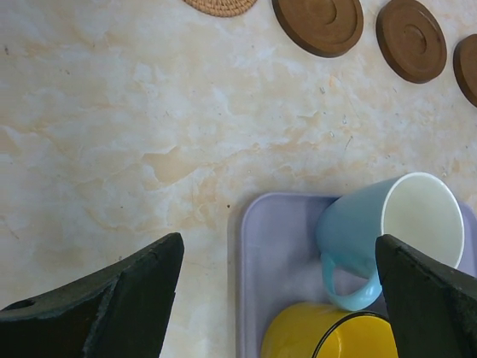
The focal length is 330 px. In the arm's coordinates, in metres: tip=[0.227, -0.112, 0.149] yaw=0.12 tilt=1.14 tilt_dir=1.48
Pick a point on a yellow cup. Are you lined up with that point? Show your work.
Yellow cup: pixel (327, 355)
Spot straight below the gripper: (210, 258)
Offset right in the picture ≈ 0.101 m
Offset up in the picture ≈ -0.081 m
Picture right, in the arm's axes = (cos(yaw), sin(yaw)) = (cos(0.12), sin(0.12)) = (0.993, 0.120)
Picture up, in the arm's axes = (-sin(yaw), cos(yaw)) = (-0.120, 0.993)
Move = offset right × picture right + offset up × picture up = 0.101 × (0.993, 0.120) + (-0.081) × (-0.120, 0.993) = (0.110, -0.068) m
Target = tip + move = (0.227, -0.112) + (0.110, -0.068) = (0.337, -0.180) m
Length of the move = √(0.110² + (-0.068)²) = 0.129 m
Lined up (within 0.02 m)? 0.129 ≥ 0.02, so no
